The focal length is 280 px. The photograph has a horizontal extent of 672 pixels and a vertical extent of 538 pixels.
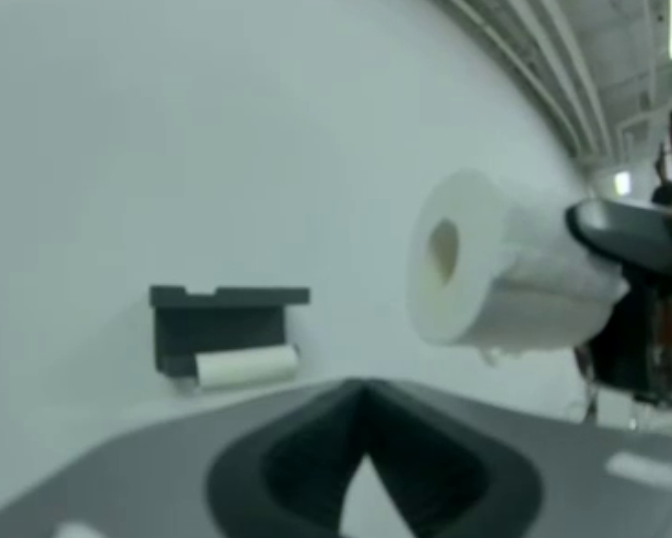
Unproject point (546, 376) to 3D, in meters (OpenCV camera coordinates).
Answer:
(0.854, 0.465, 0.929)

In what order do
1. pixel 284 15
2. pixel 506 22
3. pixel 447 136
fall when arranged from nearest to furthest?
pixel 284 15 < pixel 447 136 < pixel 506 22

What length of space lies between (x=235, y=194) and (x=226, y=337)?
0.678 feet

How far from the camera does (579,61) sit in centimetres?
94.4

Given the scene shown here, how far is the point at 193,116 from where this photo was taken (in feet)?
1.240

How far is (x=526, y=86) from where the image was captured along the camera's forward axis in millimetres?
1391

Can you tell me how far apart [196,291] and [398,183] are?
46.9cm

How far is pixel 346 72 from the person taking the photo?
0.585 m

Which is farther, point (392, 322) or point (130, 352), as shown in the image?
point (392, 322)

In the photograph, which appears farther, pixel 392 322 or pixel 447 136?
pixel 447 136

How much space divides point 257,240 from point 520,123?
5.202ft

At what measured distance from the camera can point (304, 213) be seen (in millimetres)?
457

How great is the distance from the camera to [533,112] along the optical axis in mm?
1387

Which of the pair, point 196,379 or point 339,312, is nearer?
point 196,379

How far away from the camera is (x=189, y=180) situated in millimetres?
365

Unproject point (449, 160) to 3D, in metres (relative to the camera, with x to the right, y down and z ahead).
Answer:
(0.340, -0.327, 0.747)

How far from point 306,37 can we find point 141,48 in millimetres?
378

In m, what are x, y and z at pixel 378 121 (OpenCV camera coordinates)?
(0.098, -0.358, 0.608)

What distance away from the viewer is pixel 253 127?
43.1cm

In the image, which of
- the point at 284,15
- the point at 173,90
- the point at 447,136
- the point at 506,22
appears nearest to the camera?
the point at 173,90

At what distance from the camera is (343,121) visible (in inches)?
21.49

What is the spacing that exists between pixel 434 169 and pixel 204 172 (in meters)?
0.582

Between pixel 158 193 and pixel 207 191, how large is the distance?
6.9 cm
